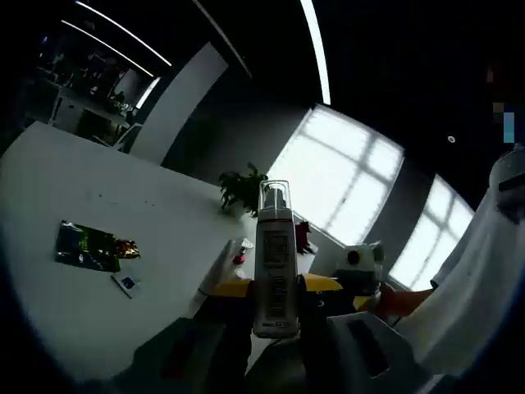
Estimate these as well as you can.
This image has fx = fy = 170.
**When you look at this picture and think about how far things are from the camera, which would you say is nearer, the potted plant or the tall pale pump bottle?**
the tall pale pump bottle

**From this photo, how wide is the tall pale pump bottle?**
about 2.7cm

